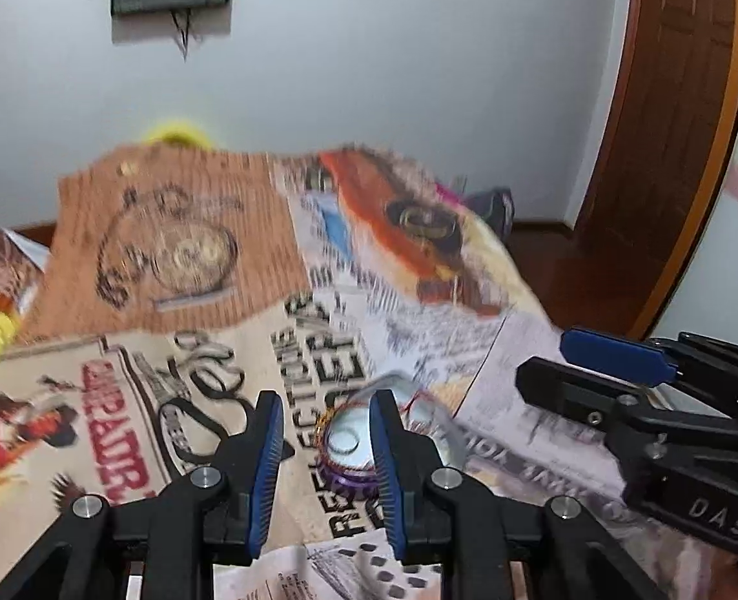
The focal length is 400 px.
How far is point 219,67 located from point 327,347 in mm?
1225

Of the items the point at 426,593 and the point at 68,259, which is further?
the point at 68,259

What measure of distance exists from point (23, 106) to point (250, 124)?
2.888ft

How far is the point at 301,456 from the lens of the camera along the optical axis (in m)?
0.259

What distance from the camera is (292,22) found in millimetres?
1098

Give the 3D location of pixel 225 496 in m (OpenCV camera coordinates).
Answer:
(-0.029, 0.041, 0.071)

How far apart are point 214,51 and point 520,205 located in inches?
64.04

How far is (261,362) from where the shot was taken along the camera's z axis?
1.073 feet

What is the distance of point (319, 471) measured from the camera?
0.253 meters

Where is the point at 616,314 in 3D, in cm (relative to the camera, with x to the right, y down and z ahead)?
(117.6, 6.6, 161.4)

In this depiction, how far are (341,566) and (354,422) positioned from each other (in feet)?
0.338

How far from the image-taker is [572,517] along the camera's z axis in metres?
0.065

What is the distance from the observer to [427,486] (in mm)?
78

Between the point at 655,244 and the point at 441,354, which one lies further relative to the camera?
the point at 655,244

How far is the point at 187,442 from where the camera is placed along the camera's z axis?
0.882ft

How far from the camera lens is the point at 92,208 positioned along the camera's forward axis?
1.646 ft

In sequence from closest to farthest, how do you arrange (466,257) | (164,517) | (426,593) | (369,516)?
(164,517)
(426,593)
(369,516)
(466,257)

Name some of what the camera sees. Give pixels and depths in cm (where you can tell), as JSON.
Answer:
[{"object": "wooden door", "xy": [676, 80]}, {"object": "tin", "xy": [350, 449], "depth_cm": 25.2}]
